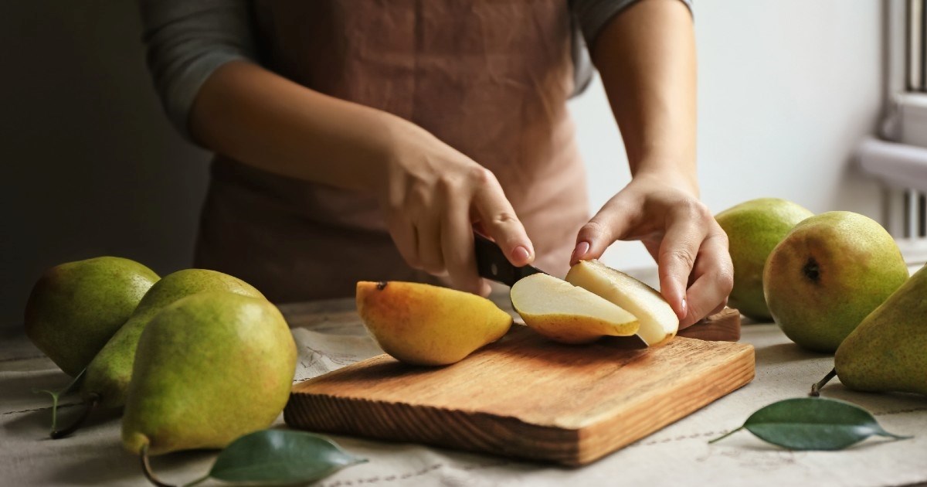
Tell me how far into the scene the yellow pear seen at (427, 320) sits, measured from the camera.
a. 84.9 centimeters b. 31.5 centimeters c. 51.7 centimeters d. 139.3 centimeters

a.

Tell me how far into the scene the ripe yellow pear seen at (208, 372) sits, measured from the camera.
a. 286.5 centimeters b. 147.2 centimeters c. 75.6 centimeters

c.

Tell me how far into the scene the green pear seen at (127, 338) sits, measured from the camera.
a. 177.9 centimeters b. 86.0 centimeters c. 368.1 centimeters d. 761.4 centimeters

b.

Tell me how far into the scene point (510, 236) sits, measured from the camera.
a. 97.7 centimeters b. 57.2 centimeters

a.

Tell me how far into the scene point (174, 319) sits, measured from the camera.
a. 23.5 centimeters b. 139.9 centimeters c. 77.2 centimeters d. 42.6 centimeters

c.

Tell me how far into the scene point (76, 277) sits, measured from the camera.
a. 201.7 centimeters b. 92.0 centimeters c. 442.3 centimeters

b.

